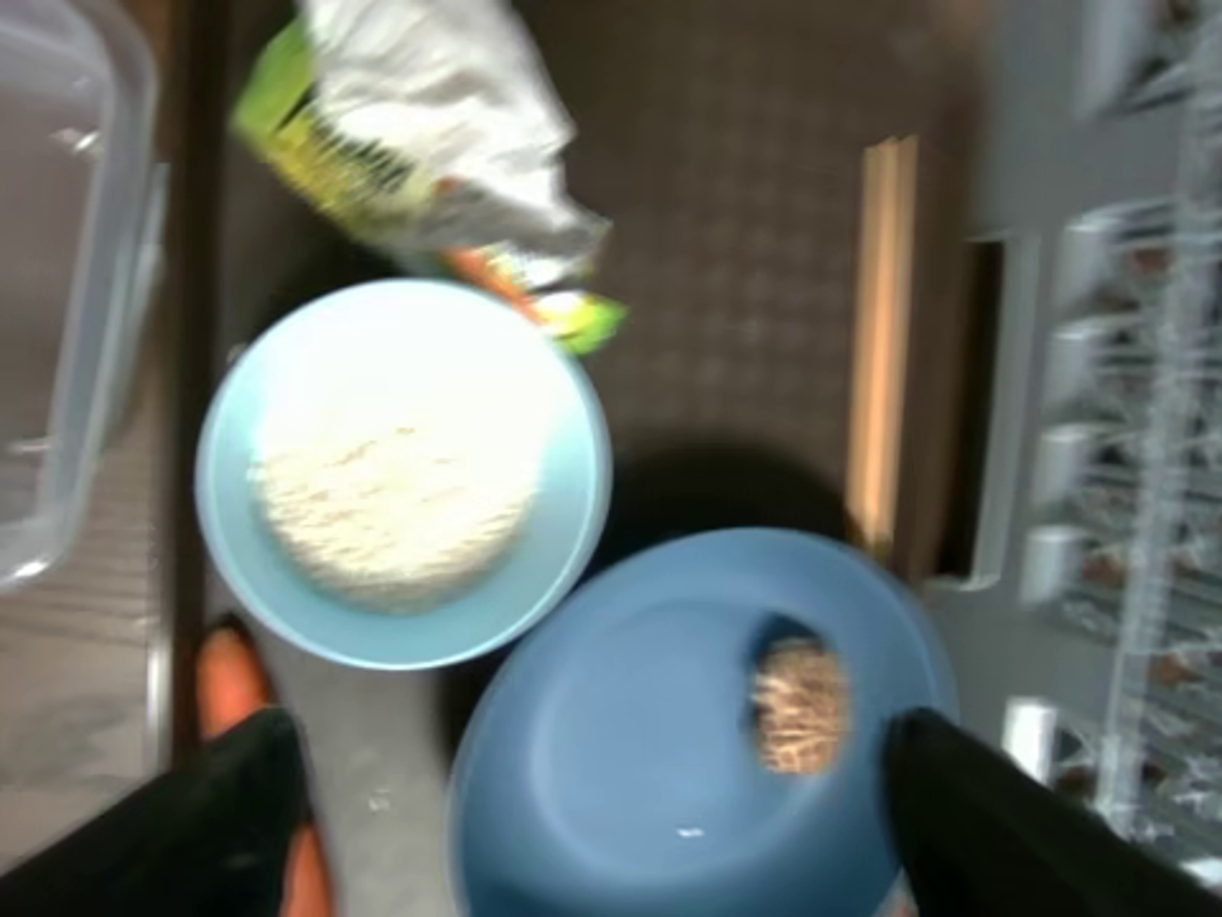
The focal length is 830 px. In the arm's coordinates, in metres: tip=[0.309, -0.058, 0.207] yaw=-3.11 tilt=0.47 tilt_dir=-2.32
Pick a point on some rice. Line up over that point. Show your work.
Rice: pixel (398, 462)
Where the gripper would land: (398, 488)
Error right in the picture ≈ 0.000 m
Error up in the picture ≈ 0.009 m
Picture right, in the arm's axes = (cos(yaw), sin(yaw)) = (cos(-3.11), sin(-3.11)) = (-1.000, -0.032)
Picture up, in the arm's axes = (-sin(yaw), cos(yaw)) = (0.032, -1.000)
Move = error right × picture right + error up × picture up = 0.000 × (-1.000, -0.032) + 0.009 × (0.032, -1.000) = (0.000, -0.009) m
Goal = tip + move = (0.309, -0.058) + (0.000, -0.009) = (0.309, -0.067) m
Length of the move = √(0.000² + (-0.009)²) = 0.009 m
Lined up before the move (within 0.02 m)? 0.009 < 0.02, so yes
